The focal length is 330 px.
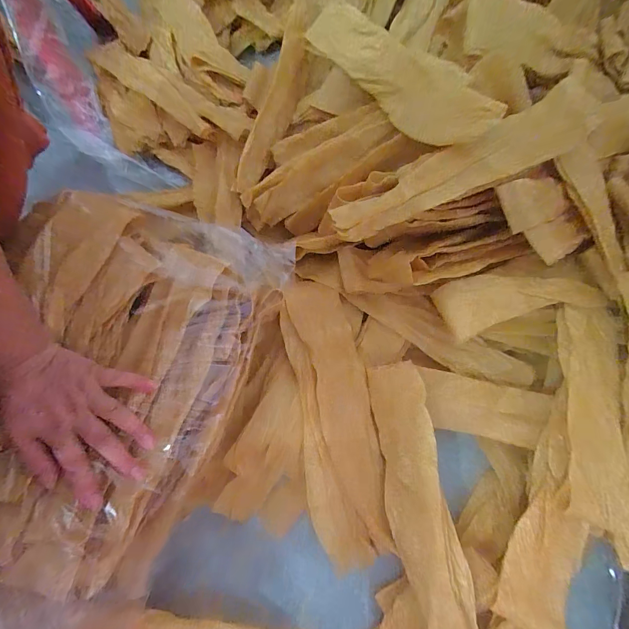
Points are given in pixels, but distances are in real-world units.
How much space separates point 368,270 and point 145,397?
1.051 feet

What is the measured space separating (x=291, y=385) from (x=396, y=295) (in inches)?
7.79

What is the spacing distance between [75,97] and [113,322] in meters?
0.470

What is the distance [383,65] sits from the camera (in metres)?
0.470

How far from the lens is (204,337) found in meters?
0.361

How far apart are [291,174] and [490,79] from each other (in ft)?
0.978

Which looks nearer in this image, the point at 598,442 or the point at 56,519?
the point at 56,519

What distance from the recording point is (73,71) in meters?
0.596

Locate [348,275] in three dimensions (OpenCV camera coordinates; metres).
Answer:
(0.050, -0.056, 0.483)

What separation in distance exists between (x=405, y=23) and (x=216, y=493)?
749mm

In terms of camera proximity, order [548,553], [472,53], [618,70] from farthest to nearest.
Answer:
[618,70] > [472,53] > [548,553]

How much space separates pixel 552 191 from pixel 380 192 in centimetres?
22.9

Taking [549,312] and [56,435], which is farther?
[549,312]

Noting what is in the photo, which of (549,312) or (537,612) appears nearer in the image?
(537,612)

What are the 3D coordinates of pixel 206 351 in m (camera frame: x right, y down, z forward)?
(-0.117, 0.041, 0.363)

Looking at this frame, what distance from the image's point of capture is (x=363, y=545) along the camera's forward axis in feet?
1.316

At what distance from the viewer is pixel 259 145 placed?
1.830 ft

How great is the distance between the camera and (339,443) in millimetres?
437

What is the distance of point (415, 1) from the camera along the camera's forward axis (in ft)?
1.788

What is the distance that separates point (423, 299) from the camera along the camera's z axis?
475 mm

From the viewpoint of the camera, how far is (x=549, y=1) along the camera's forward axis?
46.2 centimetres

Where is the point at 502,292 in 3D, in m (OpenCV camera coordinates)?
(0.252, -0.028, 0.441)

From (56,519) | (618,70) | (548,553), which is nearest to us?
(56,519)
